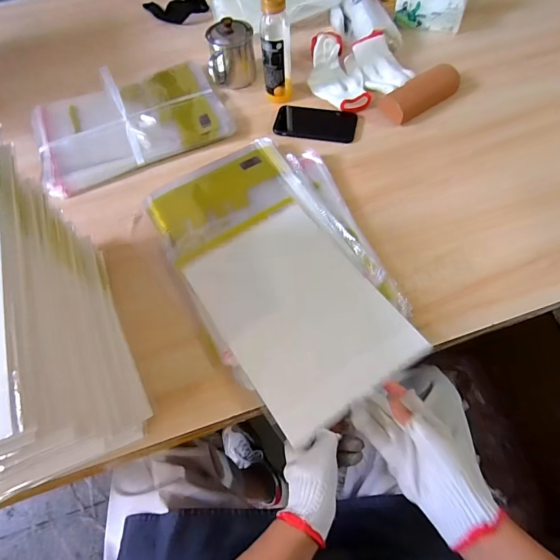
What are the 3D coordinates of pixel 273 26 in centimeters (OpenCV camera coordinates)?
(-1.1, -43.2, 63.5)

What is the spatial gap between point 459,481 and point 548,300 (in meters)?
0.304

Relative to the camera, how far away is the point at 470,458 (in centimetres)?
53.4

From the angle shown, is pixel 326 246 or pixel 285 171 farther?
pixel 285 171

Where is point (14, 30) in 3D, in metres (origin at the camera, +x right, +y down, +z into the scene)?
(-0.627, -0.589, 0.878)

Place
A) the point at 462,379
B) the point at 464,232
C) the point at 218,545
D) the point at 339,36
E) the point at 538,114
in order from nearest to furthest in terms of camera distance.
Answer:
the point at 218,545
the point at 464,232
the point at 538,114
the point at 339,36
the point at 462,379

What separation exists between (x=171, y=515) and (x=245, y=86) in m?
0.753

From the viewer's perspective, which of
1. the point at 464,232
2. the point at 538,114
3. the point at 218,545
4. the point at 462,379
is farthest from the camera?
the point at 462,379

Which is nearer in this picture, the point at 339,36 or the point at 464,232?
the point at 464,232

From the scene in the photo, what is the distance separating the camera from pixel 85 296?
1.509 feet

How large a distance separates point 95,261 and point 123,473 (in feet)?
1.037

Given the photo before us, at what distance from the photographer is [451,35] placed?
77.1cm

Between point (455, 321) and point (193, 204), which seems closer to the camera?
point (455, 321)

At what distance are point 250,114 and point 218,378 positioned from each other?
499 millimetres

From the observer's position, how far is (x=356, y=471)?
584mm

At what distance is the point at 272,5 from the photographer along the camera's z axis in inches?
23.02

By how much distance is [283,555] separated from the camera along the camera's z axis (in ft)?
1.221

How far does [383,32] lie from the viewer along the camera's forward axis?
2.380 ft

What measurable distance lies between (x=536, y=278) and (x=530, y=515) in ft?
2.720

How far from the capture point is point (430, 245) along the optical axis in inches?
22.19

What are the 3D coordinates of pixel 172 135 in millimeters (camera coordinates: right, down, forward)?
(-197, -266, 683)

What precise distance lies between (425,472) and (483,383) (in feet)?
3.160

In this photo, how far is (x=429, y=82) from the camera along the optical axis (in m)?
0.671
